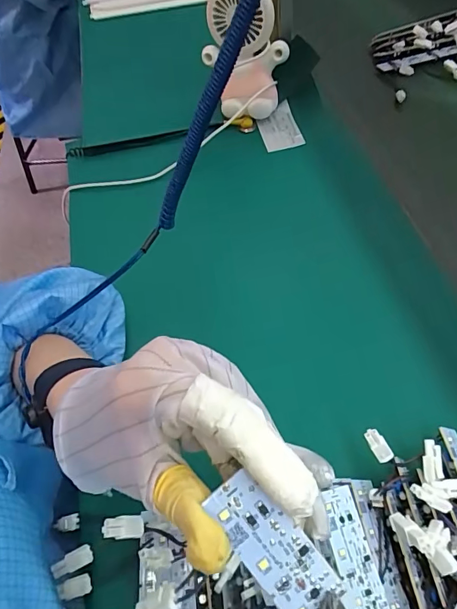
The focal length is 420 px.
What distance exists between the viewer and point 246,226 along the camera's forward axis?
2.198 ft

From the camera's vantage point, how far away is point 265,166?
572 millimetres

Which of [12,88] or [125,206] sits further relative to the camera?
[12,88]

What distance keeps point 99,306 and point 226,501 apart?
9.26 inches

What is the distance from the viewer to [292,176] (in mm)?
588

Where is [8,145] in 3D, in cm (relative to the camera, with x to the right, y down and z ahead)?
(-101.4, -73.8, 193.9)

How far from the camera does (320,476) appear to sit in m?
0.183

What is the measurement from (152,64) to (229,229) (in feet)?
2.319

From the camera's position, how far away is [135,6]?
0.836 meters

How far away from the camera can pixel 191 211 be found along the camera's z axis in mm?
662

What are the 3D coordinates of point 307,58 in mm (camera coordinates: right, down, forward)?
(97, -300, 501)

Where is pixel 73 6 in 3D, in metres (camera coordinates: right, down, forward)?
(-0.399, -0.768, 1.067)

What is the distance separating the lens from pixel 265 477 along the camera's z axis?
0.491ft

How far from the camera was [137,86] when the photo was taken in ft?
4.196

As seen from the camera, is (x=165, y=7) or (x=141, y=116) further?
(x=141, y=116)

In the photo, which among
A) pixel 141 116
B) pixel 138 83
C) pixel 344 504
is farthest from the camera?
pixel 141 116

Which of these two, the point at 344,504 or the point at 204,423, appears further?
the point at 344,504

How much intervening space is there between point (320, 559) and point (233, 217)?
0.556 meters

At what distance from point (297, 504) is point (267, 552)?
0.079ft

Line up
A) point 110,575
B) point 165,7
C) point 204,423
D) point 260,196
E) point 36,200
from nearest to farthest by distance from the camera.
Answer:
1. point 204,423
2. point 110,575
3. point 260,196
4. point 165,7
5. point 36,200

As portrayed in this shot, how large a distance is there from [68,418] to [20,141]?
5.794 ft

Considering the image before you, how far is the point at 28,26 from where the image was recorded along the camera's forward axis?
1.150 metres

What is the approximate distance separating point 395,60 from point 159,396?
2.139ft
